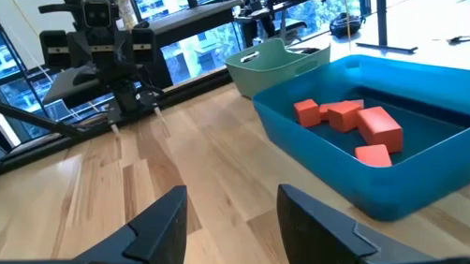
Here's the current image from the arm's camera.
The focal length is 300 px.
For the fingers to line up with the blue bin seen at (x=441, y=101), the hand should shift 10.7 inches to the right.
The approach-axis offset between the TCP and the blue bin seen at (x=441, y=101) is 10.4 inches.
